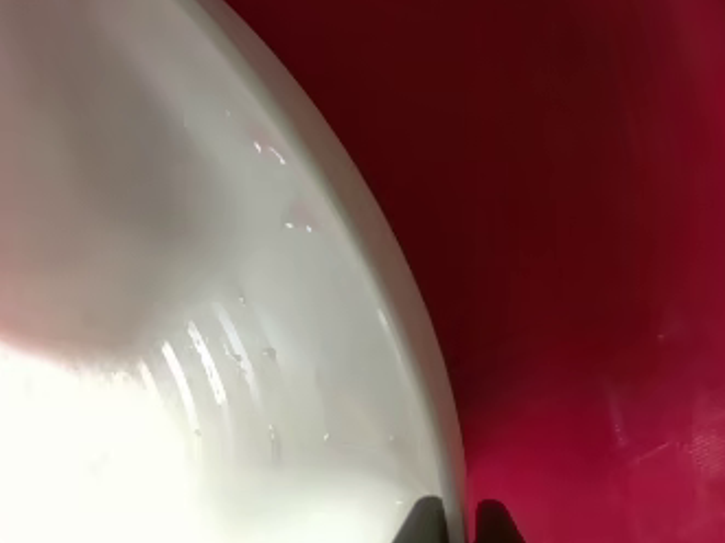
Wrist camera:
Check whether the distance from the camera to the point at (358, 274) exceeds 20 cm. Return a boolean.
false

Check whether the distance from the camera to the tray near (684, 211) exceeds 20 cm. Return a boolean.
false

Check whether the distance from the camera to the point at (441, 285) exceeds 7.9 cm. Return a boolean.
true

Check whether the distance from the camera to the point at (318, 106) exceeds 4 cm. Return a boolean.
true

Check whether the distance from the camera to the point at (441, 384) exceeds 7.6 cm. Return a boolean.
true

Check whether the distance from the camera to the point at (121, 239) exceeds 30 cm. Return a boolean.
false

